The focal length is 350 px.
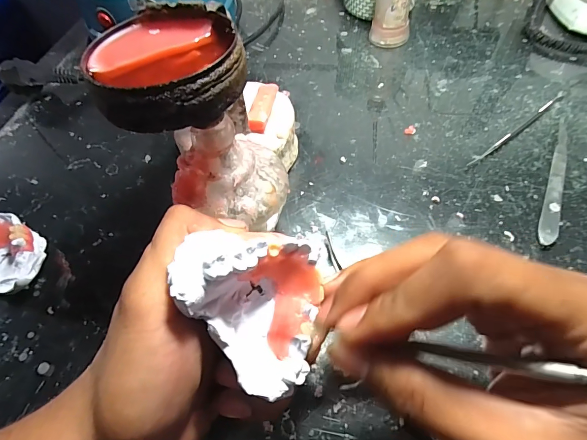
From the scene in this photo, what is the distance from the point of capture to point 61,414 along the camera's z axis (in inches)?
5.17

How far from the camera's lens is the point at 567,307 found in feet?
0.309

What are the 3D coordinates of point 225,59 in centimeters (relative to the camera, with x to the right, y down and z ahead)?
(-3.0, -7.0, 15.1)

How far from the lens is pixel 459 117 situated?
1.054 ft

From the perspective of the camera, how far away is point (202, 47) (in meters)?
0.179

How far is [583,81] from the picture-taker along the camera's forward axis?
1.112 feet

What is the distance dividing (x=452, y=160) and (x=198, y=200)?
0.700 feet

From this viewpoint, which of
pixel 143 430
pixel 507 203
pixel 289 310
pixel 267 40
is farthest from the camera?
pixel 267 40

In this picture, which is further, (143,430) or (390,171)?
(390,171)

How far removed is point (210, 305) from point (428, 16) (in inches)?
17.56

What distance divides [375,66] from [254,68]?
0.432 feet

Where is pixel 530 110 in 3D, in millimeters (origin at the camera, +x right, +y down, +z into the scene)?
(219, -101, 319)

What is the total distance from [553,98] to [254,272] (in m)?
0.348

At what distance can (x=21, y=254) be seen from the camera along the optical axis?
0.773 ft

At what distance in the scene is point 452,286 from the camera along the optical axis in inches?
3.86

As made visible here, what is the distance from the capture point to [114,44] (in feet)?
0.566

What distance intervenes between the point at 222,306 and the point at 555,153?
30.0cm

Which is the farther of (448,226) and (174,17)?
(448,226)

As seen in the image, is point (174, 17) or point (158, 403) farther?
point (174, 17)

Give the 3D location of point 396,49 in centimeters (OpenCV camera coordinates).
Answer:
(11.6, -19.1, 38.8)

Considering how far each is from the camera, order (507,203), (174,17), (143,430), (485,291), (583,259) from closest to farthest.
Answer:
(485,291) < (143,430) < (174,17) < (583,259) < (507,203)

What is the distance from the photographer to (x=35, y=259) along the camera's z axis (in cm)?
24.4
